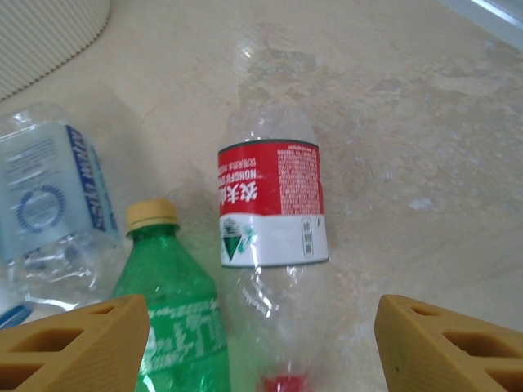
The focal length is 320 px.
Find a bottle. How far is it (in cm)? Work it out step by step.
Pixel: (274, 252)
Opposite edges: (221, 254), (326, 244)
Apparent size = sqrt((326 - 221)^2 + (254 - 244)^2) = 105 px
Actual size: about 5.7 cm
Distance from the camera = focal length * actual size / apparent size = 320 * 5.7 / 105 = 17.4 cm
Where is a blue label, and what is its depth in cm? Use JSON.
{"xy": [78, 146], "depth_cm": 21.2}
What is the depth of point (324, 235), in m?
0.178
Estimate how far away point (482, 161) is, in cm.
23.3
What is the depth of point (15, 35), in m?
0.233
